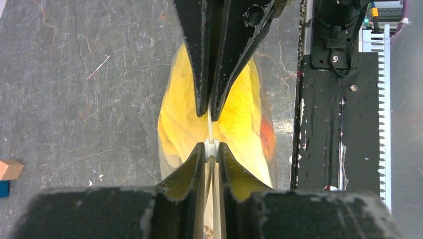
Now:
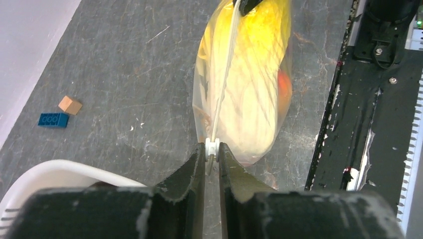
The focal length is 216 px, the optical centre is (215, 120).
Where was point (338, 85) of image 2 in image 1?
[302, 100]
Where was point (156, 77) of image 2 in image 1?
[106, 118]
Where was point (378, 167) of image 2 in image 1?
[355, 181]
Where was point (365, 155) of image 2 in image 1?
[341, 170]
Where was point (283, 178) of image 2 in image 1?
hidden
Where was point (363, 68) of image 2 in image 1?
[323, 77]
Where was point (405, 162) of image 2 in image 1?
[378, 170]
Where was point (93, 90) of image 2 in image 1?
[34, 145]
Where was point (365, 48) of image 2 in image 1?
[321, 56]
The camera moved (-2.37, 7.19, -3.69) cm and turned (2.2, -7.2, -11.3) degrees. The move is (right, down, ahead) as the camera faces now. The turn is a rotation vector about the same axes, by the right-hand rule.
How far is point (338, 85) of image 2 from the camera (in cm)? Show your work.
In image 1: (302, 100)
Lens distortion: small
Without the rotation = (302, 100) rotated by (-2.2, 7.2, 11.3) degrees = (337, 129)
Shift in y = 129 - 85 = 44 px
Pixels from centre = 129 - 120 = 9 px
Depth = (focal length * move down - pixels from centre * move ahead) / shift = (216 * 7.19 - 9 * (-3.69)) / 44 = (1553.04 - (-33.21)) / 44 = 1586.25 / 44 = 36.1 cm
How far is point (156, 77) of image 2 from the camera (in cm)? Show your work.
In image 1: (106, 118)
Lens distortion: small
Without the rotation = (106, 118) rotated by (-2.2, 7.2, 11.3) degrees = (140, 109)
Shift in y = 109 - 77 = 32 px
Pixels from centre = 109 - 120 = -11 px
Depth = (focal length * move down - pixels from centre * move ahead) / shift = (216 * 7.19 - (-11) * (-3.69)) / 32 = (1553.04 - 40.59) / 32 = 1512.45 / 32 = 47.3 cm
